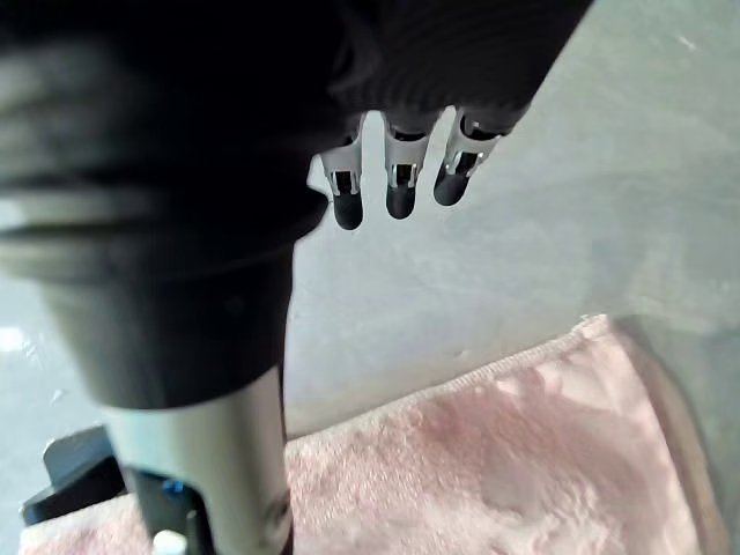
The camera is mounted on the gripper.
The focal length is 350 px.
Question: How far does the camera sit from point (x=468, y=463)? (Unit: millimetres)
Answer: Point (x=468, y=463) sits about 233 millimetres away.

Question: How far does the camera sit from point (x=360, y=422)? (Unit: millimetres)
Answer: Point (x=360, y=422) sits about 229 millimetres away.

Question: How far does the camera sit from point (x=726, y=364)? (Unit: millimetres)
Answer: Point (x=726, y=364) sits about 251 millimetres away.

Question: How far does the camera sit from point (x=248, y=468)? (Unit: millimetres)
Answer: Point (x=248, y=468) sits about 66 millimetres away.

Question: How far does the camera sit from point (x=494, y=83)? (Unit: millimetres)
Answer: Point (x=494, y=83) sits about 76 millimetres away.

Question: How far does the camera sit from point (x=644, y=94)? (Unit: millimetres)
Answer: Point (x=644, y=94) sits about 250 millimetres away.

